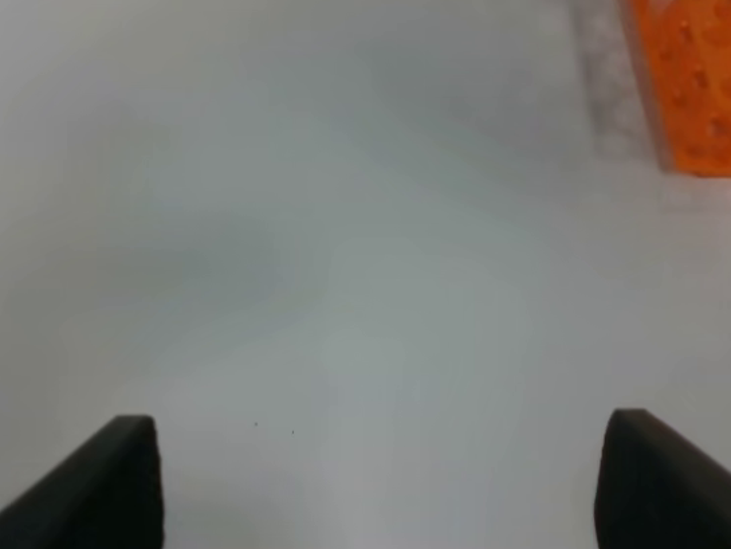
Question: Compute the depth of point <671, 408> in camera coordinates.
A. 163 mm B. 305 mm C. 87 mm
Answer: B

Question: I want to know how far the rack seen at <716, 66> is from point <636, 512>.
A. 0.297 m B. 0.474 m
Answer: A

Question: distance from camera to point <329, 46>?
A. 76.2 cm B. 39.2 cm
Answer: B

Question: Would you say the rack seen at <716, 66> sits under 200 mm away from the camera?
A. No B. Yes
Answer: A

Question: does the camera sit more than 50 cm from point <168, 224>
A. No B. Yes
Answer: A

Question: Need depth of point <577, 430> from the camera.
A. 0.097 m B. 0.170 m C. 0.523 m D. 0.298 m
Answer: D

